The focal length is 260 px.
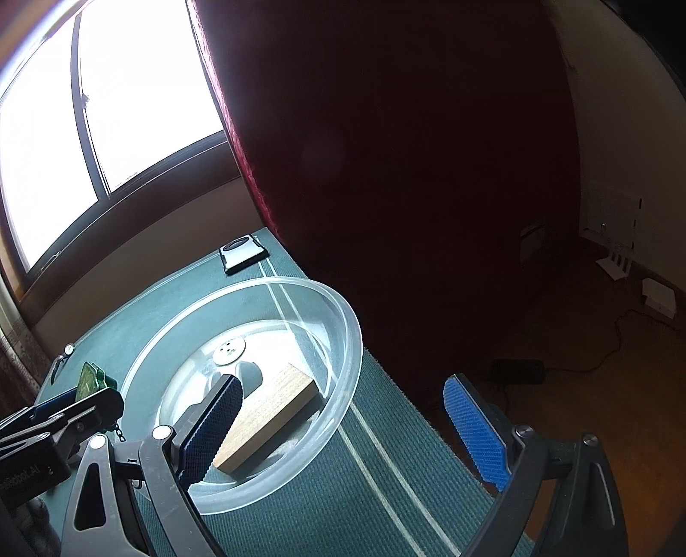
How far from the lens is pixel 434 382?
861mm

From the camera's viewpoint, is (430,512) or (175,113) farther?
(175,113)

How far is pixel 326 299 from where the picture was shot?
0.703 ft

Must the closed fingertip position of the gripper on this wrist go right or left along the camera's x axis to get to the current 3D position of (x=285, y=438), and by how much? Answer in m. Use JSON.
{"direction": "left", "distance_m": 0.040}

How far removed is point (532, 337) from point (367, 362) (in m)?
1.02

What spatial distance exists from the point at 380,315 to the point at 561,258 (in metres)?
1.17

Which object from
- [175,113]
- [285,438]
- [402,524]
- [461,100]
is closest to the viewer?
[402,524]

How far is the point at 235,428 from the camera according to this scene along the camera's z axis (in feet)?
0.48

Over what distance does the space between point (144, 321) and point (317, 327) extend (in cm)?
32.9

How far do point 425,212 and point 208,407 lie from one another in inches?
23.44

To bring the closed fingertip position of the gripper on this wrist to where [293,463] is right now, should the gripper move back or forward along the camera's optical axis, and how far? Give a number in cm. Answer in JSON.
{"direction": "back", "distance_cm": 2.3}

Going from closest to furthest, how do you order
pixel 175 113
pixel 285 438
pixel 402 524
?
pixel 402 524
pixel 285 438
pixel 175 113

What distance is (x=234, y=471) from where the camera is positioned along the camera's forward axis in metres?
0.13

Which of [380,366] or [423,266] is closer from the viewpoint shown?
[380,366]

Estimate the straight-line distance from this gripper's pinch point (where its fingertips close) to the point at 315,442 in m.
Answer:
0.04

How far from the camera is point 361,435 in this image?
146mm

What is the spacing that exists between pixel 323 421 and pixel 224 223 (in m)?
0.67

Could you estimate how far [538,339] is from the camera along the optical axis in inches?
33.76

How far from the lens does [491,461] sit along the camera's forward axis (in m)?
0.06

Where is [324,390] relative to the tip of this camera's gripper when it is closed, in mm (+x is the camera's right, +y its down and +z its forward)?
(-15, 25, 49)

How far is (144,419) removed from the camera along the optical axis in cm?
17.0

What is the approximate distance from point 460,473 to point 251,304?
0.825ft

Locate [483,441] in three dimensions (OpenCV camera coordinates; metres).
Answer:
(0.047, 0.048, 0.072)

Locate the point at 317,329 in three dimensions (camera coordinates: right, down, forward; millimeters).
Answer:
(-24, 24, 230)

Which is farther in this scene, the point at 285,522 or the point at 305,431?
the point at 305,431

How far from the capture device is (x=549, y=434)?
57.6cm

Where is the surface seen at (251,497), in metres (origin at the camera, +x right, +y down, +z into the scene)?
(-0.044, 0.092, 0.093)
